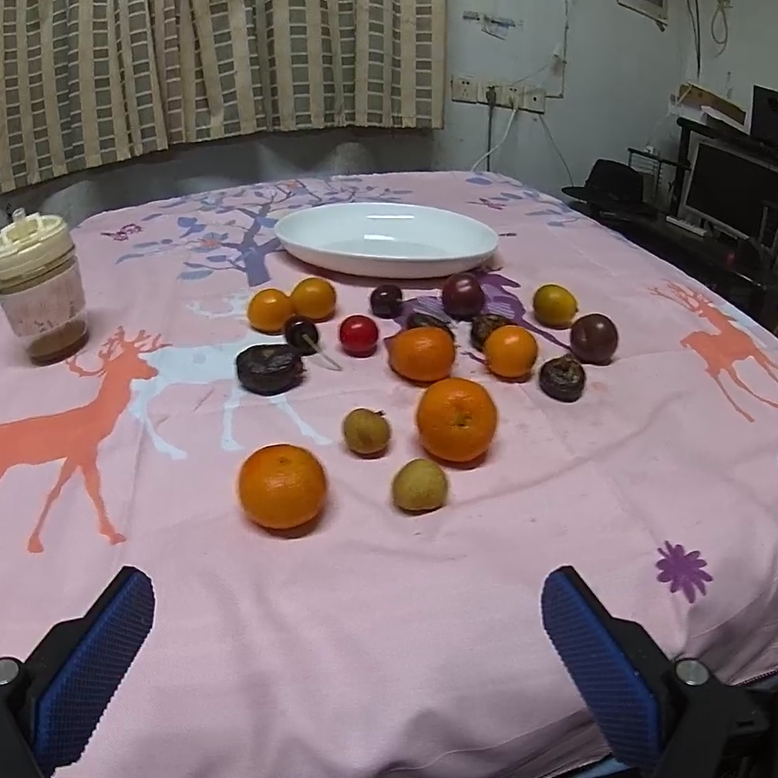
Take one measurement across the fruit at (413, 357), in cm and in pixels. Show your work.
True size ≈ 4.5 cm
Opposite edges: (388, 360), (456, 353)
Size in the image = sqrt((456 - 388)^2 + (360 - 353)^2) = 68 px
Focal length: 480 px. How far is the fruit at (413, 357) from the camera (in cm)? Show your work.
Distance from the camera = focal length * true size / size in the image = 480 * 4.5 / 68 = 31.8 cm
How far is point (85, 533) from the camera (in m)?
0.215
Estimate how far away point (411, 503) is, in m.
0.224
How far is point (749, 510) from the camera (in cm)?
19.5
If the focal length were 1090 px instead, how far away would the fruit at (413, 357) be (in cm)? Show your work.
Distance from the camera = focal length * true size / size in the image = 1090 * 4.5 / 68 = 72.1 cm
